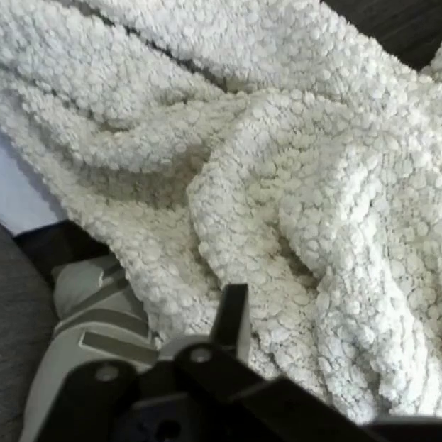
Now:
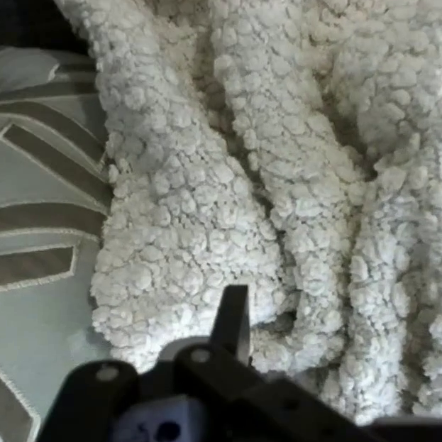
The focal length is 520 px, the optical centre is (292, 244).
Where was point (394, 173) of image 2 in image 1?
[322, 297]
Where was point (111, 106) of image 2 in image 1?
[143, 299]
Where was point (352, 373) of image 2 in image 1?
hidden
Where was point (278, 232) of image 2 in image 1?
[270, 354]
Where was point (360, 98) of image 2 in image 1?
[294, 245]
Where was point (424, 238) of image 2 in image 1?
[354, 334]
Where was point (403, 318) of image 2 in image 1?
[365, 388]
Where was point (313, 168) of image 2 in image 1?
[277, 305]
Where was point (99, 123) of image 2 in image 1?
[141, 306]
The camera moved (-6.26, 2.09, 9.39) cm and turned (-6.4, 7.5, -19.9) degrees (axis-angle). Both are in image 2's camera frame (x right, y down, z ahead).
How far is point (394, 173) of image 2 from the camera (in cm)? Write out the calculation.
Match in image 1: (322, 297)
Lens distortion: small
With the camera's turn undone = (322, 297) rotated by (6.4, -7.5, 19.9) degrees = (245, 235)
Shift in x = 245 - 394 = -149 px
Pixels from centre = 245 - 292 = -47 px
Depth = (focal length · move right - pixels from centre · move ahead) / shift = (520 · (-6.26) - (-47) · 9.39) / (-149) = (-3255.2 - (-441.33)) / (-149) = -2813.87 / (-149) = 18.9 cm
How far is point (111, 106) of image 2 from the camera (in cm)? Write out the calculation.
Match in image 1: (143, 299)
Lens distortion: small
With the camera's turn undone = (143, 299) rotated by (6.4, -7.5, 19.9) degrees = (67, 174)
Shift in y = 174 - 106 = 68 px
Pixels from centre = 174 - 244 = -70 px
Depth = (focal length · move down - pixels from centre · move ahead) / shift = (520 · 2.09 - (-70) · 9.39) / 68 = (1086.8 - (-657.3)) / 68 = 1744.1 / 68 = 25.6 cm
